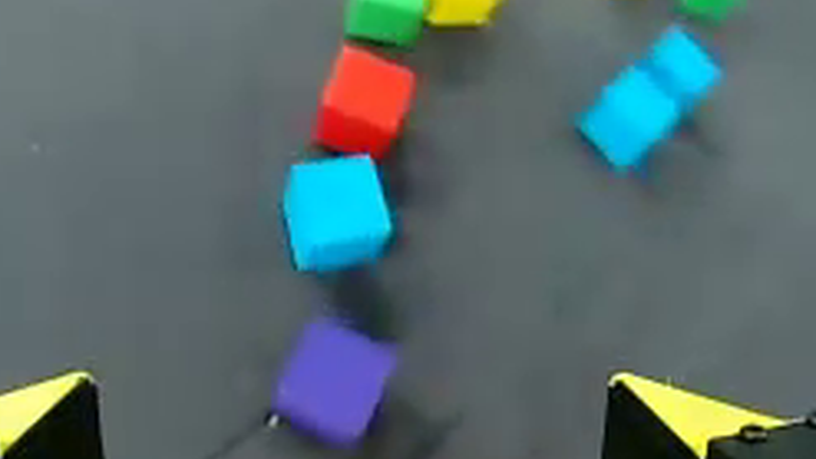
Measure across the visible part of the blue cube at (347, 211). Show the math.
Actual size ≈ 3.3 cm
Edges: (289, 222), (383, 205)
Apparent size = √((383 - 289)² + (222 - 205)²) = 96 px
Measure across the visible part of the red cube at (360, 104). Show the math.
Actual size ≈ 3.0 cm
Edges: (325, 93), (401, 118)
Apparent size = √((401 - 325)² + (118 - 93)²) = 80 px
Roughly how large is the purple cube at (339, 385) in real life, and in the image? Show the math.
Actual size ≈ 3.1 cm
Edges: (289, 360), (378, 404)
Apparent size = √((378 - 289)² + (404 - 360)²) = 99 px
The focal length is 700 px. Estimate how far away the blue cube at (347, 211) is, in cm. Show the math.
Depth = focal length × actual size / apparent size = 700 × 3.3 / 96 = 24.1 cm
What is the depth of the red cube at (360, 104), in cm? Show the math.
Depth = focal length × actual size / apparent size = 700 × 3.0 / 80 = 26.2 cm
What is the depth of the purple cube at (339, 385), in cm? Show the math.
Depth = focal length × actual size / apparent size = 700 × 3.1 / 99 = 21.9 cm
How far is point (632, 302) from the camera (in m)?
0.28
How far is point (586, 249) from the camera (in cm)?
29.1
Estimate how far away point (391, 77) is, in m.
0.28
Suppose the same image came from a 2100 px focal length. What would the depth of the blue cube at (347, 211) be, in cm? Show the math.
Depth = focal length × actual size / apparent size = 2100 × 3.3 / 96 = 72.2 cm
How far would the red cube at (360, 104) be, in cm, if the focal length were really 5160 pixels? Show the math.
Depth = focal length × actual size / apparent size = 5160 × 3.0 / 80 = 193.5 cm
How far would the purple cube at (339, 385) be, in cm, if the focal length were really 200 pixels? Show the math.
Depth = focal length × actual size / apparent size = 200 × 3.1 / 99 = 6.3 cm
